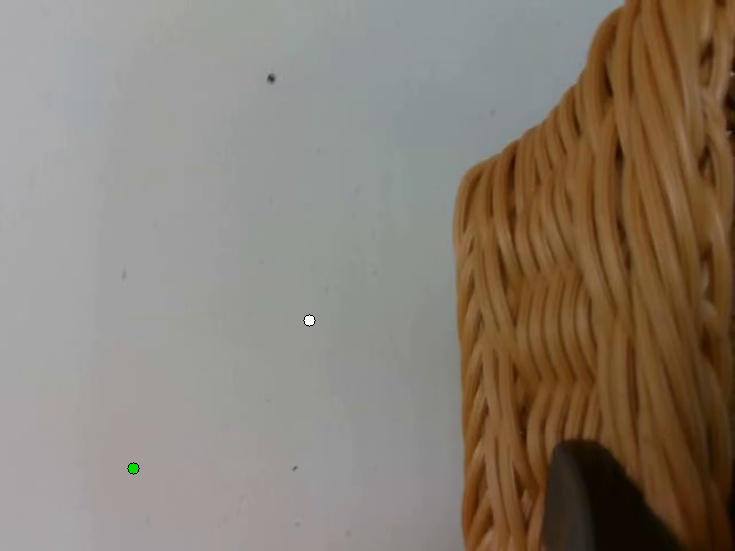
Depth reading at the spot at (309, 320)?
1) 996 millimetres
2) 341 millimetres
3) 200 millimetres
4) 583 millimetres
3)
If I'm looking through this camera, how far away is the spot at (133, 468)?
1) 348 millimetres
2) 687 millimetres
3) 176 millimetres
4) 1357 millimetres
3)
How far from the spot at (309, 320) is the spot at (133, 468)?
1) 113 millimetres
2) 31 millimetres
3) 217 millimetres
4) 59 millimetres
4)
